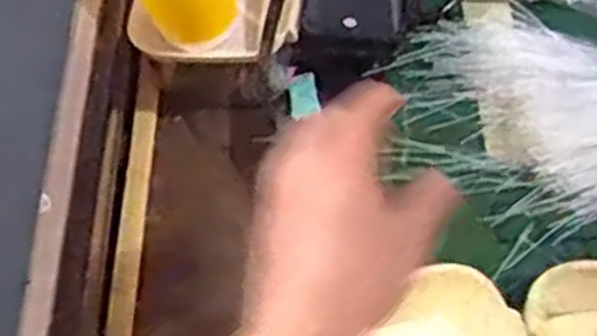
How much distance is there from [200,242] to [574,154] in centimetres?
25.8

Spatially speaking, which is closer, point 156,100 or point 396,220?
point 396,220

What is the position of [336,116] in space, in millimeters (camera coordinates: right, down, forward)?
(19, -25, 455)

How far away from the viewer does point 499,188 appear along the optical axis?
618 mm

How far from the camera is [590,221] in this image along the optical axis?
0.603 m

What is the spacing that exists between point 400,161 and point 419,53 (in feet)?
0.294

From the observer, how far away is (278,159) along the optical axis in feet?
1.485

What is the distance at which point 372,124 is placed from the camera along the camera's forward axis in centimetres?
43.6

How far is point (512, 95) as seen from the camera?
2.131 feet

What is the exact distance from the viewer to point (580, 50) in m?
0.659

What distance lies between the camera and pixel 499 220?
60.7cm

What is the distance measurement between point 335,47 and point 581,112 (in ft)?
0.590

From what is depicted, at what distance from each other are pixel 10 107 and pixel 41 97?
0.018m

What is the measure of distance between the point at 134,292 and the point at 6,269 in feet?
0.248

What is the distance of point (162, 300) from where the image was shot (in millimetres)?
597

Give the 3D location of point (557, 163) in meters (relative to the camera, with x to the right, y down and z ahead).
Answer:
(0.176, -0.003, 0.616)

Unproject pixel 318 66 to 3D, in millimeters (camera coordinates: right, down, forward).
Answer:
(15, -74, 670)

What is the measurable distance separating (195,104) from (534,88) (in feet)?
0.796

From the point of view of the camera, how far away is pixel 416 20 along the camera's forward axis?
68.4 centimetres
